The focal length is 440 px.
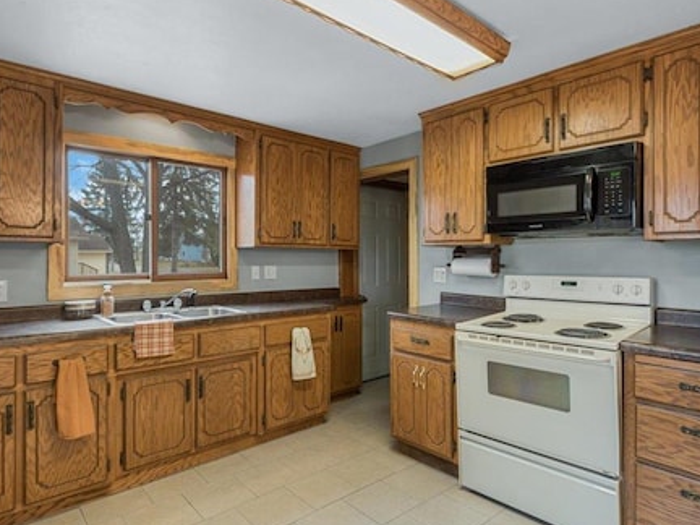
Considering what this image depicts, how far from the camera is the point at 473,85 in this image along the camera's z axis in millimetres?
2671

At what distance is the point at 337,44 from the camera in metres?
2.13

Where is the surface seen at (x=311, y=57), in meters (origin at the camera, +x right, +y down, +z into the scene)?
(-0.20, -1.06, 2.26)

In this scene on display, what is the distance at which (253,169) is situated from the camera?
3.36 m

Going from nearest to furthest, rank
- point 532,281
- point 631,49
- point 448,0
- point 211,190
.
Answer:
1. point 448,0
2. point 631,49
3. point 532,281
4. point 211,190

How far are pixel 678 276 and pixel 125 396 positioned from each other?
3022 millimetres

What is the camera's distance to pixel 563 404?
6.92 feet

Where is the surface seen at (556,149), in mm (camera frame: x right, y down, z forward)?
(1166, -640, 2526)

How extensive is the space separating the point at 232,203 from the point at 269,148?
0.53 metres

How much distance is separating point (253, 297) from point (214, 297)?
13.6 inches

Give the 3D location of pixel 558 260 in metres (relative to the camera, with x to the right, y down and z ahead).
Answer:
(1.28, -0.02, 2.76)

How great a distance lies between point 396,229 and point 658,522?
3356mm

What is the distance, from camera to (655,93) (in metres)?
2.18

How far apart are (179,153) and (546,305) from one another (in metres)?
2.71

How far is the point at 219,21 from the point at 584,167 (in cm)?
197

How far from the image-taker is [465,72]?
2.28 meters

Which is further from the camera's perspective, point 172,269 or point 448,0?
point 172,269

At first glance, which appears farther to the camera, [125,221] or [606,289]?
[125,221]

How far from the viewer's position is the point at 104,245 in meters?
2.92

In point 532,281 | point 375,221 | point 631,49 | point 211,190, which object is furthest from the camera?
point 375,221

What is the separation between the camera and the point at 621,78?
229cm

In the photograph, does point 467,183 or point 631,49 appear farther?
point 467,183

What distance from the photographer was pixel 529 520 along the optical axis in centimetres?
221
